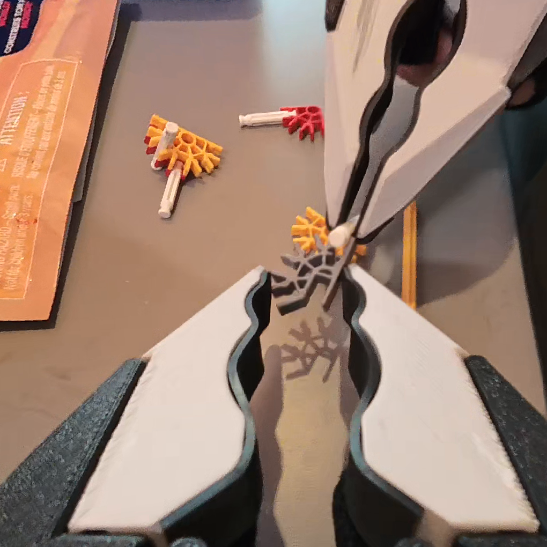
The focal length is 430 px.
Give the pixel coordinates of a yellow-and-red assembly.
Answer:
(184, 154)

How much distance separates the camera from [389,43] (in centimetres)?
14.6

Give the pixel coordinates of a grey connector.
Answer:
(304, 276)

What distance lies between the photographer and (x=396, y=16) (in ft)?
0.477

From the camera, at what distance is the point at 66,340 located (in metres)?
0.191

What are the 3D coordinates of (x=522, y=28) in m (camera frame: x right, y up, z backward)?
(0.076, 0.072, -0.132)

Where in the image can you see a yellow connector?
(310, 229)

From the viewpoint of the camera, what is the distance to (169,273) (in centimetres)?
21.0

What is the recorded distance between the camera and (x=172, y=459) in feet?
0.231

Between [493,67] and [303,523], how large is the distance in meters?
0.164

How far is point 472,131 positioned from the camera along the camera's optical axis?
138 mm

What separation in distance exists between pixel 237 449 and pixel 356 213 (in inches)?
6.67

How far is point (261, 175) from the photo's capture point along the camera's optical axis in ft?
0.797

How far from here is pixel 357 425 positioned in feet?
0.245

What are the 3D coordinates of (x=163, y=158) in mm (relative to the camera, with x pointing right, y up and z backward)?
(-53, 56, -232)

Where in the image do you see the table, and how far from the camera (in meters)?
(208, 265), 0.211 meters
